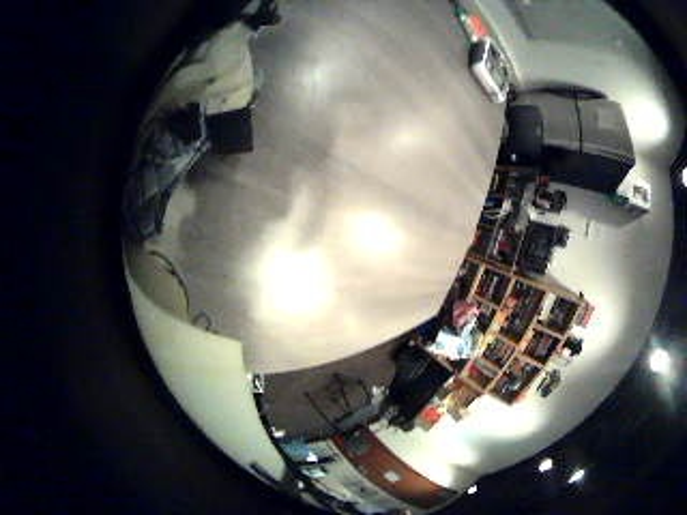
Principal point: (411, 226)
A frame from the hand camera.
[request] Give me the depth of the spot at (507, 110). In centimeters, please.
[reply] 108.9
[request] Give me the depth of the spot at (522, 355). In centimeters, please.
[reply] 117.0
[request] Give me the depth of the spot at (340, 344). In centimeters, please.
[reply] 24.1
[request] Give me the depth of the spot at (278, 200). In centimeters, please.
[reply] 14.1
